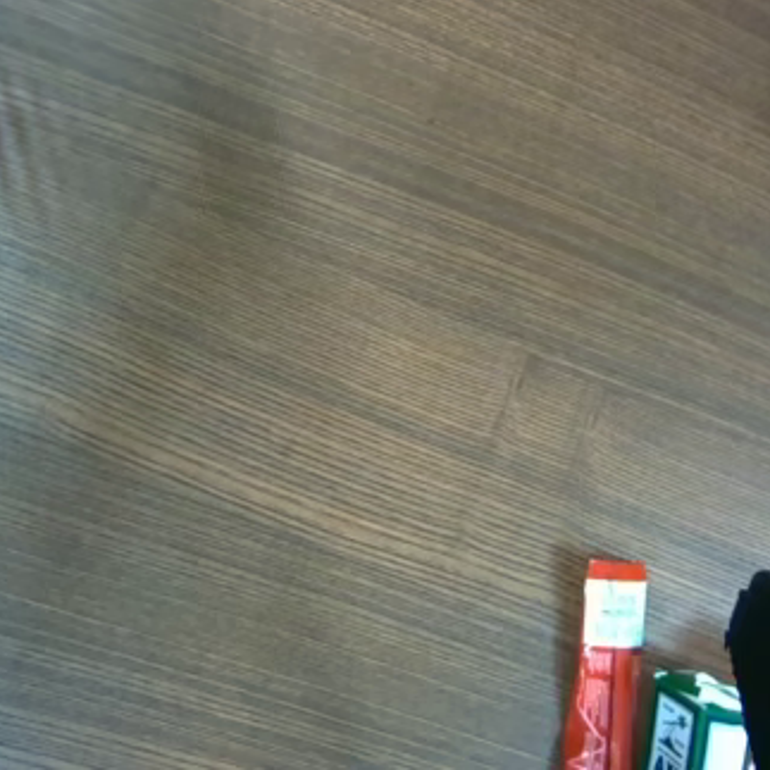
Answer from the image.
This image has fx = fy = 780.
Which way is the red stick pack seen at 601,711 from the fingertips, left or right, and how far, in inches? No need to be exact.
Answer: right: 4
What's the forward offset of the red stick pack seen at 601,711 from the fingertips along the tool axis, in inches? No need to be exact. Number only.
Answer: 5
